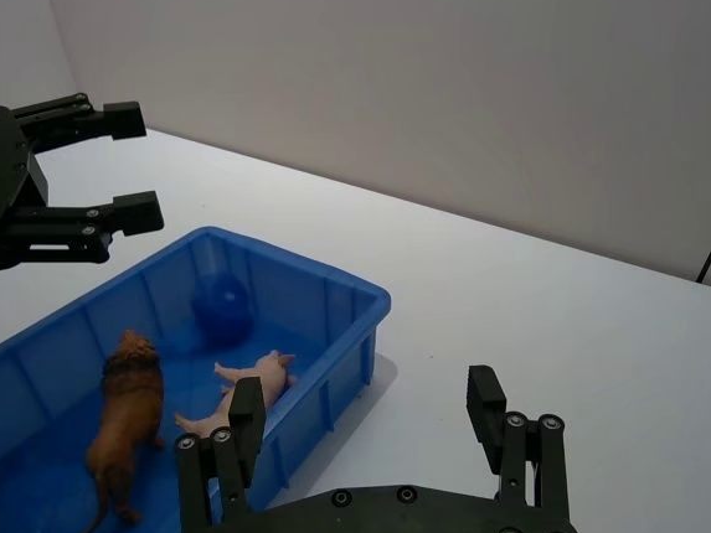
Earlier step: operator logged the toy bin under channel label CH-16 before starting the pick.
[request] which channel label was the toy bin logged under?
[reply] It was logged under CH-16.
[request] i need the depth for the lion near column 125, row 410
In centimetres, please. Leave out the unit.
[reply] 27.7
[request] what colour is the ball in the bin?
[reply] Blue
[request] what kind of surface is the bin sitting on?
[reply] It's sitting on a plain white surface next to a wall.
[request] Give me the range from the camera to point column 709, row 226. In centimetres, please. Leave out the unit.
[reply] 43.2
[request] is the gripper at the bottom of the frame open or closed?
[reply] It's open, with a wide gap between the fingers.
